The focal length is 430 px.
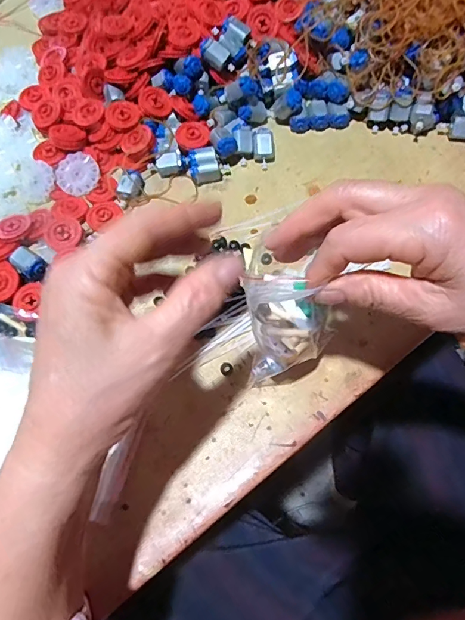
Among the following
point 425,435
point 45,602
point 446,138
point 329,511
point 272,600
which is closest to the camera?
point 45,602

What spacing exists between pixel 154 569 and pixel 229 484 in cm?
7.1

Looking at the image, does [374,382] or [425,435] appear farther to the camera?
[425,435]

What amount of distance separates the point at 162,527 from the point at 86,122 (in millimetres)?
360

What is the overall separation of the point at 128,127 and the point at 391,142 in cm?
25.6

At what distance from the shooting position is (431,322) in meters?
0.211

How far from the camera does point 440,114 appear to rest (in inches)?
16.41

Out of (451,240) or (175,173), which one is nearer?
(451,240)

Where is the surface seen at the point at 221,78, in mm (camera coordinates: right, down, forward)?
(-11, -226, 424)

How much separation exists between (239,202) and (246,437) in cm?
21.1

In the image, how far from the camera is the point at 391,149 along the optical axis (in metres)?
0.419

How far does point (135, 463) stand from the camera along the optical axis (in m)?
0.312

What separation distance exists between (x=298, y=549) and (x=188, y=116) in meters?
0.429

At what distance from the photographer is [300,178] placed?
0.410 metres

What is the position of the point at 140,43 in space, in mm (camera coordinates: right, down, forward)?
(-92, -266, 432)

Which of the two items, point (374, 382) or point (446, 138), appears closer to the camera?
point (374, 382)

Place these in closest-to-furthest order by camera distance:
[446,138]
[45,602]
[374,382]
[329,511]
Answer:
[45,602], [374,382], [446,138], [329,511]

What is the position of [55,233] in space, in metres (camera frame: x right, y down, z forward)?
(-0.155, -0.067, 0.379)

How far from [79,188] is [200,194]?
0.112m

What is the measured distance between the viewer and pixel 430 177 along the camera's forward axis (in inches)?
15.81

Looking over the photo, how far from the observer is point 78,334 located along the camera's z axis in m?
0.182

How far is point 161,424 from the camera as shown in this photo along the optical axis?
323 mm

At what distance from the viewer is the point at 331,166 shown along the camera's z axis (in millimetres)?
413
